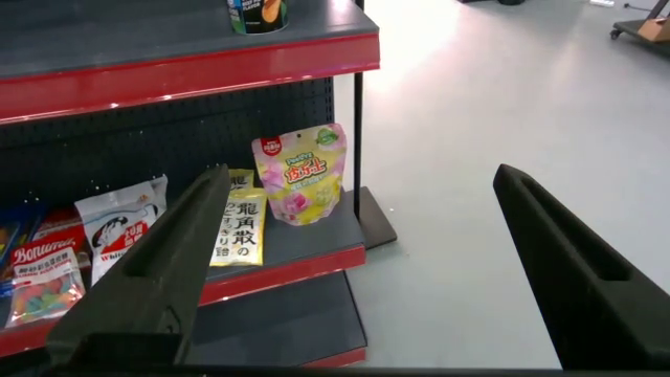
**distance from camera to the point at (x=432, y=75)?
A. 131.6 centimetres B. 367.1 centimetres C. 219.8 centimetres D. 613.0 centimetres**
C

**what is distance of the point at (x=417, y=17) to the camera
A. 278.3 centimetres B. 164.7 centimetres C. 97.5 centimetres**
A

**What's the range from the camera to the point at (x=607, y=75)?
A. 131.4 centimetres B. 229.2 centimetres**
B

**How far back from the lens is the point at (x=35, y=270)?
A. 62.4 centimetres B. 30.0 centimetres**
A

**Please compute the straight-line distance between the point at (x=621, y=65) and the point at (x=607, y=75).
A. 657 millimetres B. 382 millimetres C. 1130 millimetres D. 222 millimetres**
D

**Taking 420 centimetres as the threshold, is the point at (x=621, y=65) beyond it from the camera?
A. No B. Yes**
A

